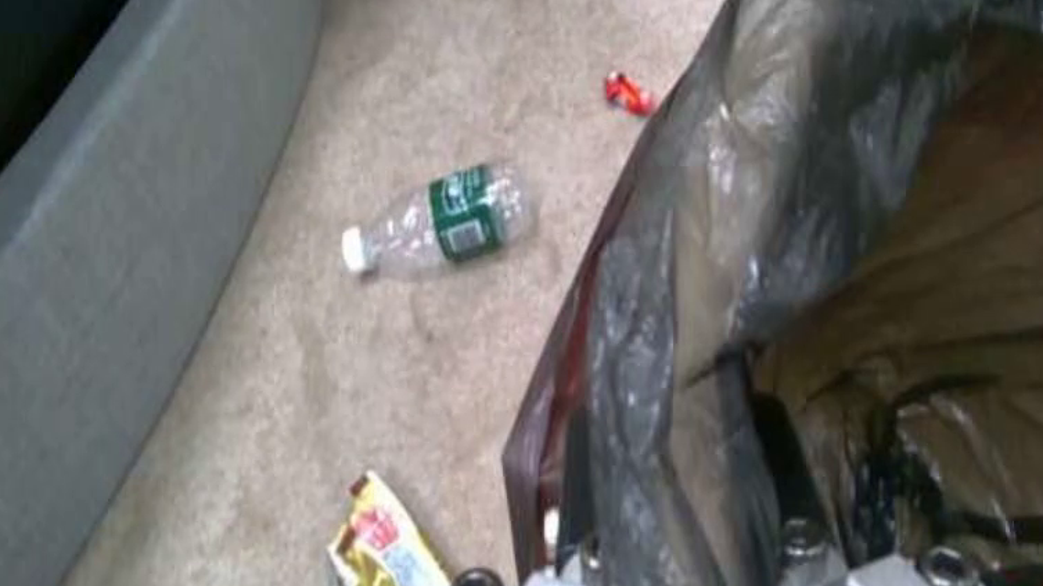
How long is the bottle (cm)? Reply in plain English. The estimated length of the bottle is 19.5 cm.
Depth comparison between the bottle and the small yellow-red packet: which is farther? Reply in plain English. Depth comparison of the bottle and the small yellow-red packet: the farther is the bottle.
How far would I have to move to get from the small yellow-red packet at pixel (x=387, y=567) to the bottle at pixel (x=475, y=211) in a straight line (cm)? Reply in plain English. The segment joining the small yellow-red packet at pixel (x=387, y=567) and the bottle at pixel (x=475, y=211) has a length of 27.1 cm.
